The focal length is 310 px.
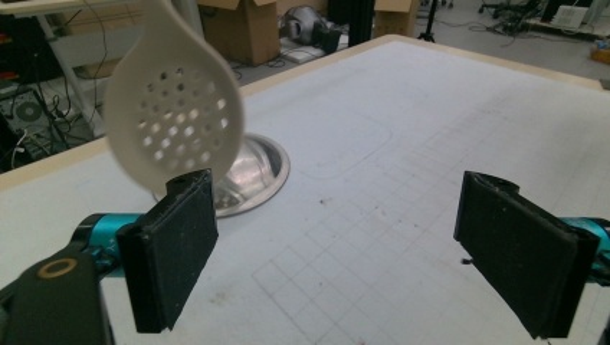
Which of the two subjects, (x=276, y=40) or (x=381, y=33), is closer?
(x=276, y=40)

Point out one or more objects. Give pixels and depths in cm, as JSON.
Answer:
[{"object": "spoon bowl", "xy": [176, 120], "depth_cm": 21.9}]

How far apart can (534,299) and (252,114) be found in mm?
415

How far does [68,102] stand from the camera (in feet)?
6.021

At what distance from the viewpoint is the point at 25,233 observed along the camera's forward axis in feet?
0.914

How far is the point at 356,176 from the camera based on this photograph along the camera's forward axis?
336 millimetres

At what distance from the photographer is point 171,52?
204 millimetres

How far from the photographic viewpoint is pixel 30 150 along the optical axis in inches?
55.75

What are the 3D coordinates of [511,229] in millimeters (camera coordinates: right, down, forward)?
(50, 14, 75)

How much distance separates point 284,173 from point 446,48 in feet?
1.923

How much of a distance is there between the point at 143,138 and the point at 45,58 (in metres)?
2.328

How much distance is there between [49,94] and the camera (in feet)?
6.387

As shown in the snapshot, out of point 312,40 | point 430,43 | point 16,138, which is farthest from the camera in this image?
point 312,40

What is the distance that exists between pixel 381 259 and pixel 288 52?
7.990ft

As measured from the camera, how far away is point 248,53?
2291mm

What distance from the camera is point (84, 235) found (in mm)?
72

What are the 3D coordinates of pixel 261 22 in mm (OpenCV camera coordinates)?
(-310, -1057, 2185)

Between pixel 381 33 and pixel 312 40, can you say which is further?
pixel 381 33
